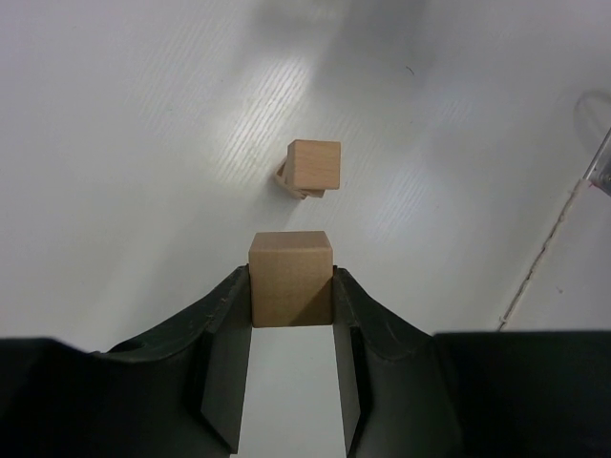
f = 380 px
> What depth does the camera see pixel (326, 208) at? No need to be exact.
roughly 0.36m
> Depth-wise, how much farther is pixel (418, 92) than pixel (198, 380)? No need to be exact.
roughly 0.29m
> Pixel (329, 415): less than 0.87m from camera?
yes
